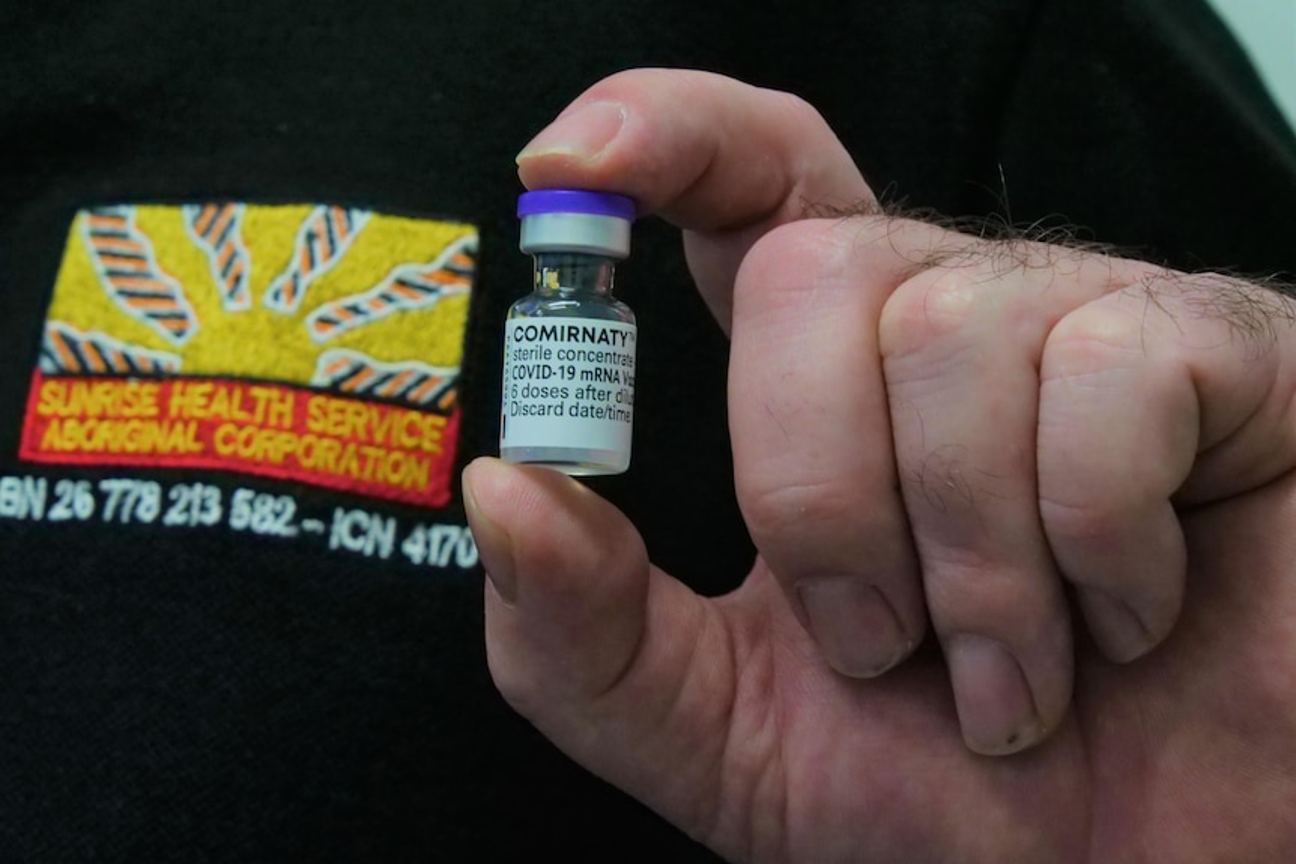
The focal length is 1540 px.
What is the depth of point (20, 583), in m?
0.255
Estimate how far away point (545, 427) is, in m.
0.198
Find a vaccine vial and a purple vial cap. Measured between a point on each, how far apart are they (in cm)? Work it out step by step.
Vaccine vial: pixel (572, 337), depth ≈ 19.7 cm
Purple vial cap: pixel (575, 203), depth ≈ 20.0 cm
Offset across the image ≈ 1.8 cm
Depth offset = 20.0 - 19.7 = 0.3 cm
Total distance = sqrt(offset across the image^2 + depth offset^2) = sqrt(1.8^2 + 0.3^2) = 1.8 cm
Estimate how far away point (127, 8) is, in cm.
27.9
